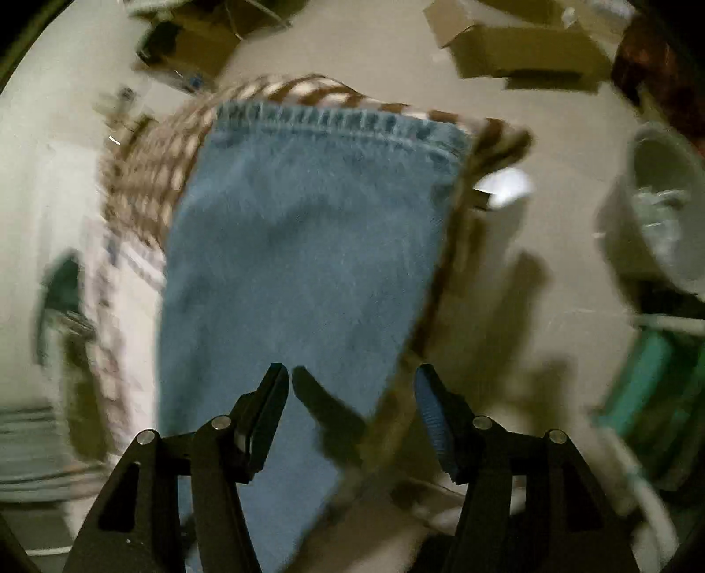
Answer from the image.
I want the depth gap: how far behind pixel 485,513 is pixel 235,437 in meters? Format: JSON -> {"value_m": 0.028}
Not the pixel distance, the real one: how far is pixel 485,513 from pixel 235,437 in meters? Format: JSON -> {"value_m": 0.067}
